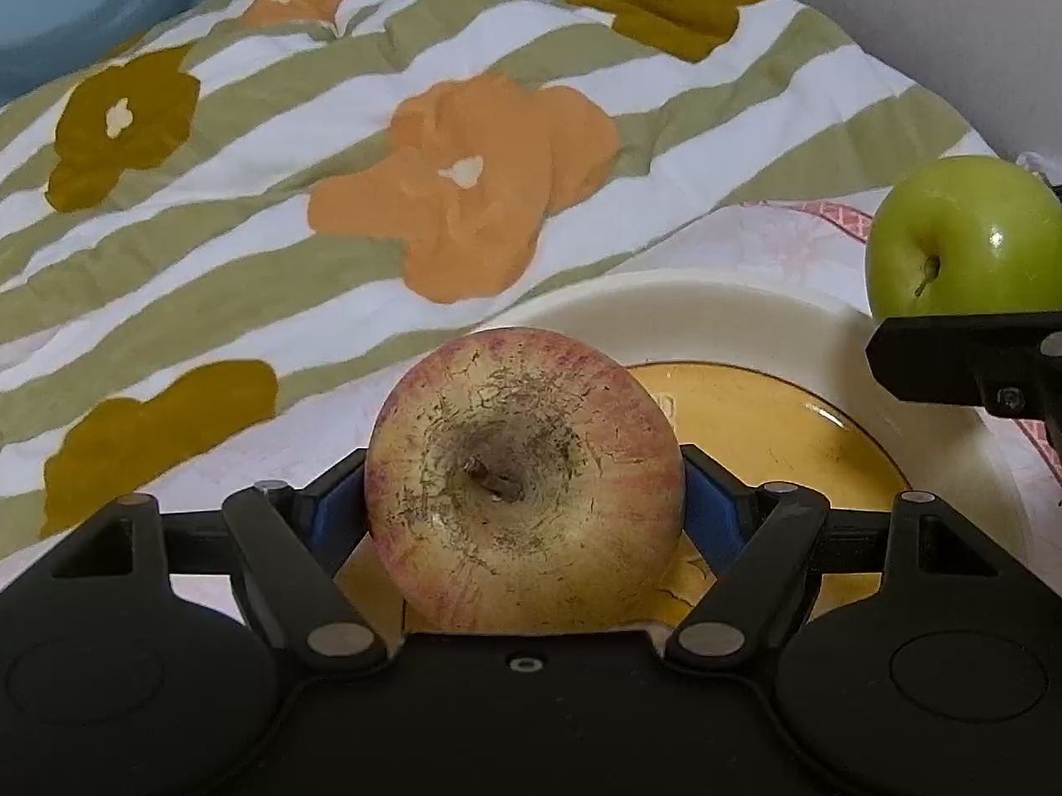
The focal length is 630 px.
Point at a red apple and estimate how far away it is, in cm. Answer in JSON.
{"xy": [520, 467], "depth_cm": 11.6}
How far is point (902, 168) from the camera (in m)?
0.456
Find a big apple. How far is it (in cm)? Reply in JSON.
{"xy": [969, 235], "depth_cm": 10.5}
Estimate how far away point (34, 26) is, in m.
0.851
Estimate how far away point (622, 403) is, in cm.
12.1
